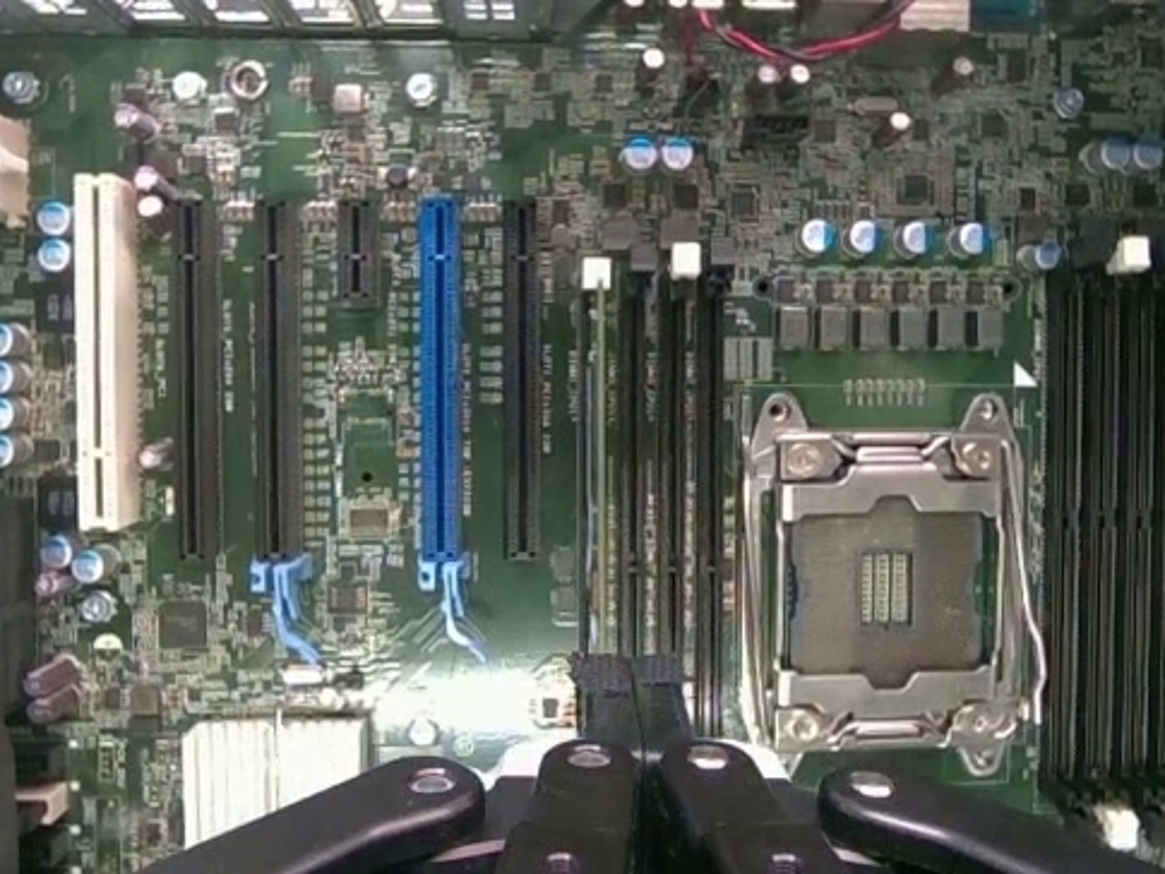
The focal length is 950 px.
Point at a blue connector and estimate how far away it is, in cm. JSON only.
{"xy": [443, 560], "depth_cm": 23.4}
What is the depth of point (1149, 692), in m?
0.254
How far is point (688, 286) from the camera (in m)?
0.232
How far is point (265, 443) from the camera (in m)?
0.240
